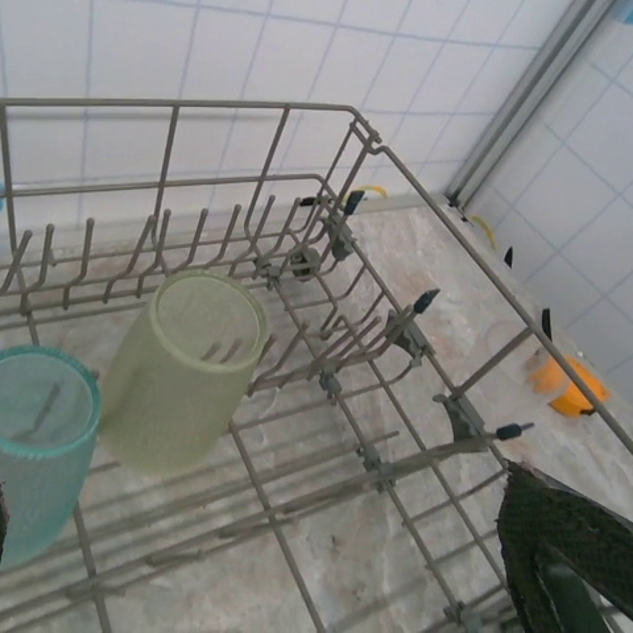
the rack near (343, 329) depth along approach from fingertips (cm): 32
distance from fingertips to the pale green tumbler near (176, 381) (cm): 15
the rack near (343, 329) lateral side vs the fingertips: right
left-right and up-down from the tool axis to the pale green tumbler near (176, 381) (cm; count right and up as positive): -3, -6
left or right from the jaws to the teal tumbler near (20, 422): left
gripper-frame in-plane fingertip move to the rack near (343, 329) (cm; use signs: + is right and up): 8, -14
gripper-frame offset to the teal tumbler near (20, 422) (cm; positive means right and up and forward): -9, -6, 9
